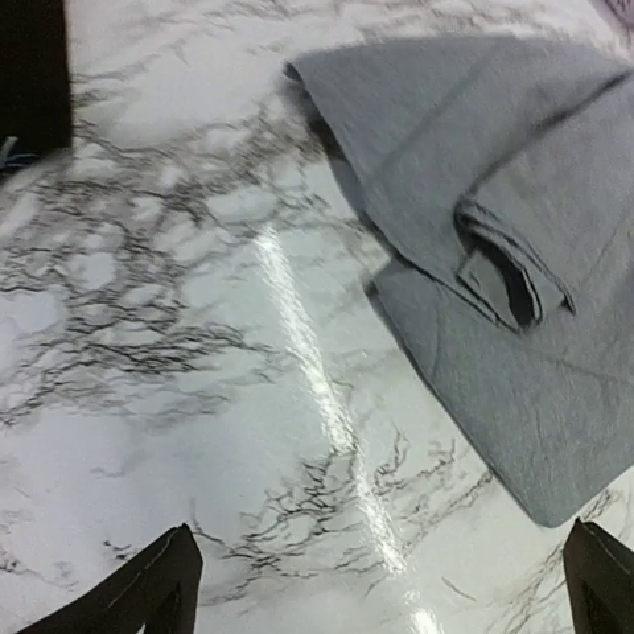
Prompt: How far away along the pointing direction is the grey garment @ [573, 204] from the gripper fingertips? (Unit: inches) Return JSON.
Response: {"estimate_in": 8.3}

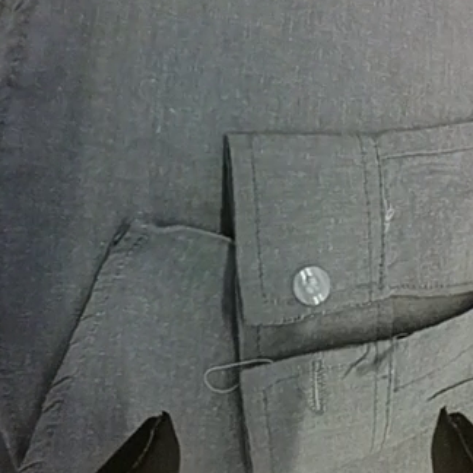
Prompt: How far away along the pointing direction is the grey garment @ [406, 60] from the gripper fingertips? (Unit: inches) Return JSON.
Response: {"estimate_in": 4.6}

